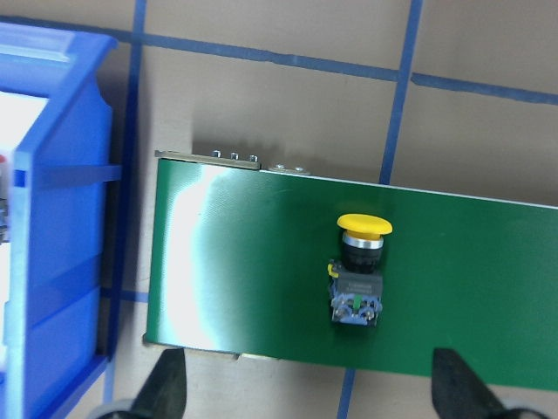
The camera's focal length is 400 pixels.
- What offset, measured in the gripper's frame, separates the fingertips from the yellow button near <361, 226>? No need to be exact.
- Right by 5 cm; up by 3 cm; forward by 14 cm.
